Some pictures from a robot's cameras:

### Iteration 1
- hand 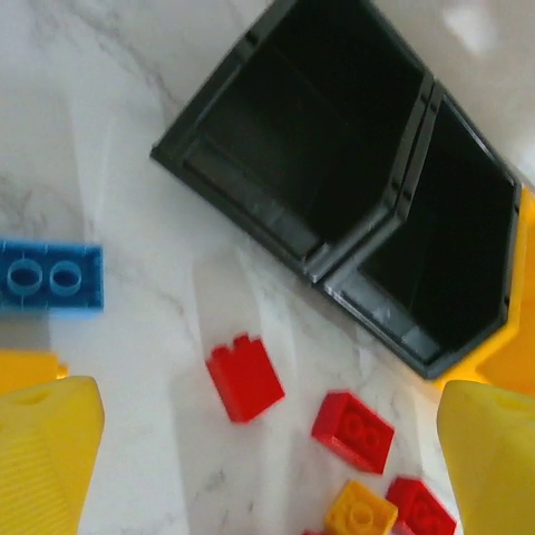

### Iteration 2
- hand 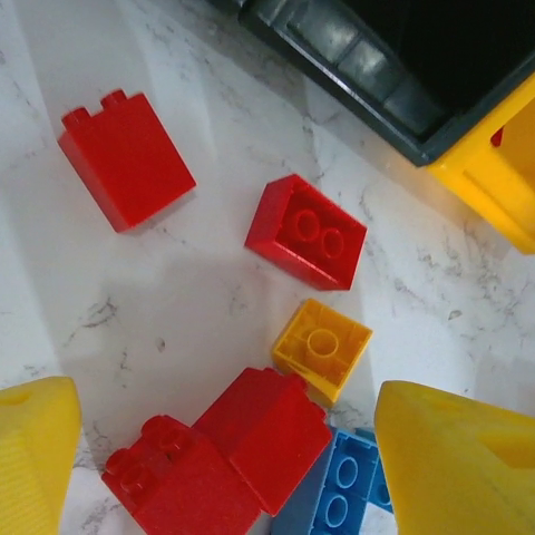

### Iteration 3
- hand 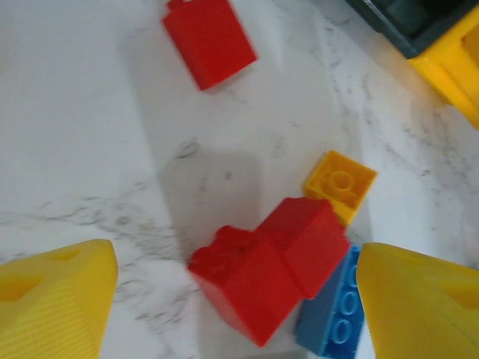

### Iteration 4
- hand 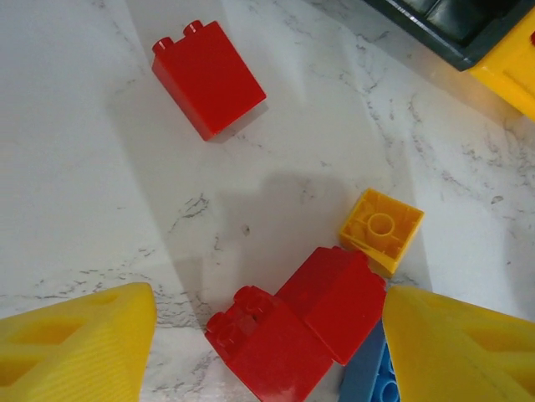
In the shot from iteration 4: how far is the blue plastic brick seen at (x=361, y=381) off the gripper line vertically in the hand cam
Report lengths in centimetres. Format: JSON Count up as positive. {"up_cm": -8.7}

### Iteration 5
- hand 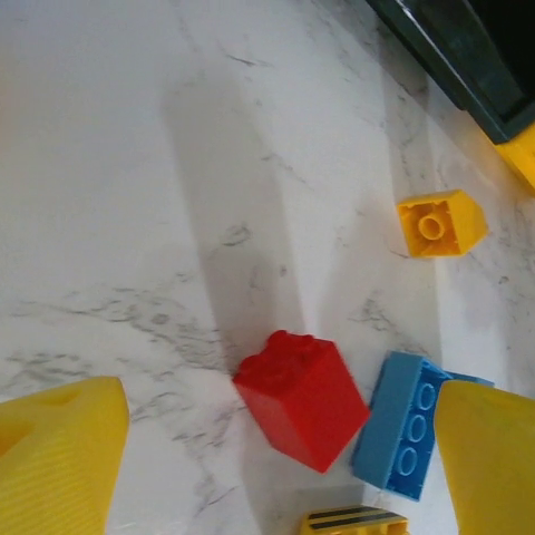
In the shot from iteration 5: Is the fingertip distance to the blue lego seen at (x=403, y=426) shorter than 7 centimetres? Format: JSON {"answer": false}
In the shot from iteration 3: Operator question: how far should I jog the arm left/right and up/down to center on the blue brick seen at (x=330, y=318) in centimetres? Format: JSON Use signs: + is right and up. {"right_cm": 5.1, "up_cm": -9.4}
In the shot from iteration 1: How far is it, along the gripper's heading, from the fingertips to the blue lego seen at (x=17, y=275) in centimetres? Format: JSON {"answer_cm": 8.8}
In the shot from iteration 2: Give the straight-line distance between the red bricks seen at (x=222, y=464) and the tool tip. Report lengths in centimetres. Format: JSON {"answer_cm": 6.1}
